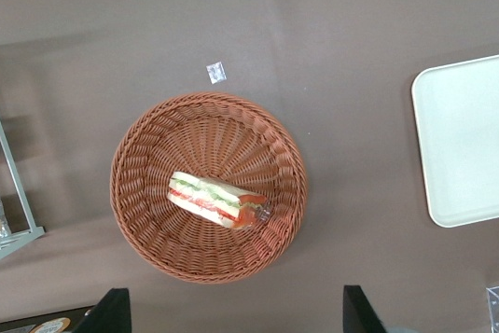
the round reddish-brown wicker basket breadth ... 0.291 m
the round reddish-brown wicker basket depth (from camera) ... 0.574 m
